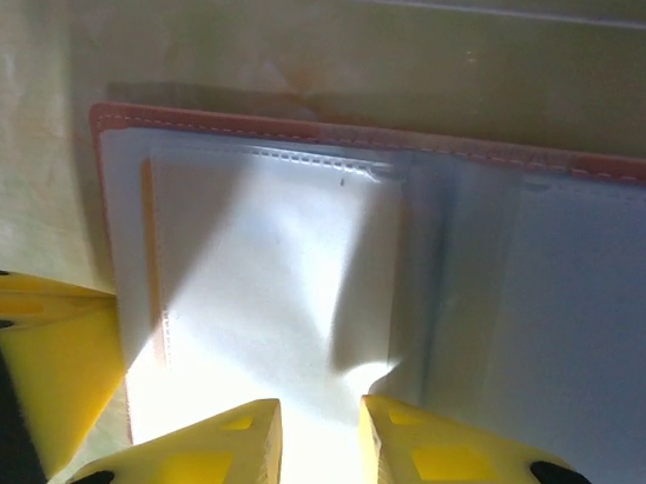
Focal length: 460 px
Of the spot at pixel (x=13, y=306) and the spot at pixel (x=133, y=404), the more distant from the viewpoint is the spot at pixel (x=133, y=404).
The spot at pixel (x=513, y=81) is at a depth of 7.5 centimetres.
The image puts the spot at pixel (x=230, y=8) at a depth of 9.1 centimetres.
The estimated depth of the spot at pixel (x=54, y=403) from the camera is 9.4 centimetres.
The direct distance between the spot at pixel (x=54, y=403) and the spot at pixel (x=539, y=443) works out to 9.7 centimetres.
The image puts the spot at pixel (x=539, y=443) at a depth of 8.8 centimetres.
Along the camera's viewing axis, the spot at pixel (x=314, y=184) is 9.0 centimetres out.
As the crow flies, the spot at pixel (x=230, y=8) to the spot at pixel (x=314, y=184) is 3.9 centimetres.
